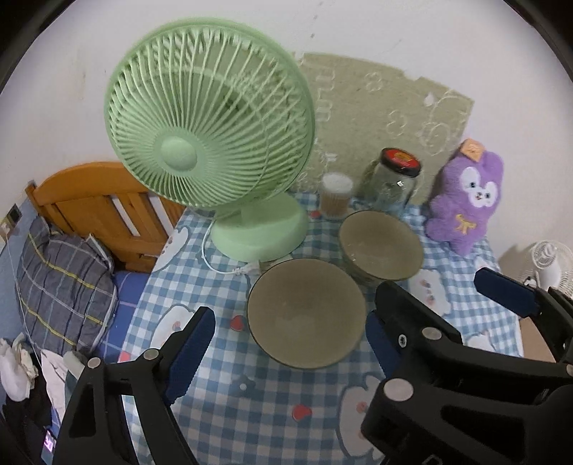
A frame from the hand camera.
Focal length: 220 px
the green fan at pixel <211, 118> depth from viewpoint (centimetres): 13.6
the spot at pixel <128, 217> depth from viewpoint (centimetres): 55.3
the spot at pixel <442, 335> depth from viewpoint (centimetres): 5.3
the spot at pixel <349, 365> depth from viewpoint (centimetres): 23.1
